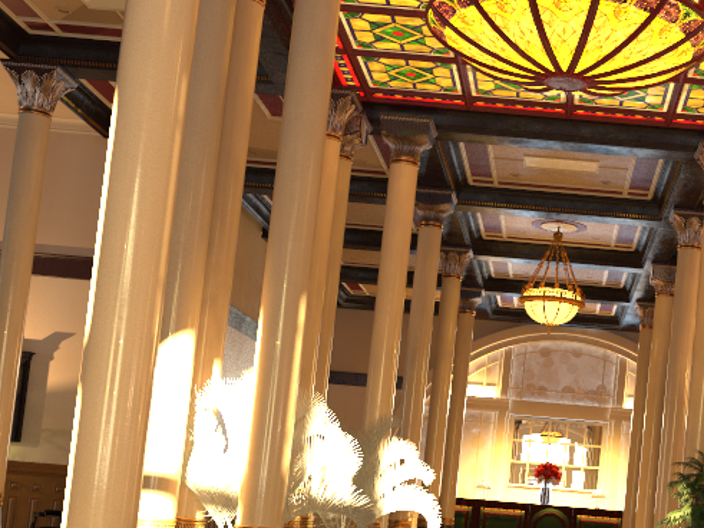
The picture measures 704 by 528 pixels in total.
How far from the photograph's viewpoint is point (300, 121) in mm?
10091

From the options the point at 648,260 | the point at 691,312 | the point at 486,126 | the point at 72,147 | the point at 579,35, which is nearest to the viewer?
the point at 579,35

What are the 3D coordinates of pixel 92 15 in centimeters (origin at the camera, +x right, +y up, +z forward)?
(-278, 265, 1481)

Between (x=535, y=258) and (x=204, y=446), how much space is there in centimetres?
1405

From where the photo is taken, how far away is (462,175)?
19149 millimetres

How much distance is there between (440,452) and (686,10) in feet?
39.8

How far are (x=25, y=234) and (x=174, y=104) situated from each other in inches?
365

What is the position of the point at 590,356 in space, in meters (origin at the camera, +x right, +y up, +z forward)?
(5.98, -2.28, 30.97)

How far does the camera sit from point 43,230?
63.3 feet

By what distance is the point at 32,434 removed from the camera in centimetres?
1872

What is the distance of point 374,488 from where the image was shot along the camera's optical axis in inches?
578

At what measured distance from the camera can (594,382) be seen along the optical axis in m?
30.8

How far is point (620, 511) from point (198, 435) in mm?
18801

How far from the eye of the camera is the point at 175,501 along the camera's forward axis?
9.81 m

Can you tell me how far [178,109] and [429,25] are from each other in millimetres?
7032

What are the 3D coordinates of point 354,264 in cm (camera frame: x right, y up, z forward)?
(9, -3, 2756)

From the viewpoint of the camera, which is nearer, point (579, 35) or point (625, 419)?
point (579, 35)

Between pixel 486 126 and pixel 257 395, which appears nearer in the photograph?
pixel 257 395

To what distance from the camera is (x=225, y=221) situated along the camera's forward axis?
431 inches

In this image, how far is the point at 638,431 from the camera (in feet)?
84.9

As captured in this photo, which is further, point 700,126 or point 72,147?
point 72,147

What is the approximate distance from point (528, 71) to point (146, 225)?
713 centimetres

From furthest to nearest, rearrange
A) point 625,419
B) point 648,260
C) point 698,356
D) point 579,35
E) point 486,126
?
point 625,419, point 648,260, point 486,126, point 698,356, point 579,35
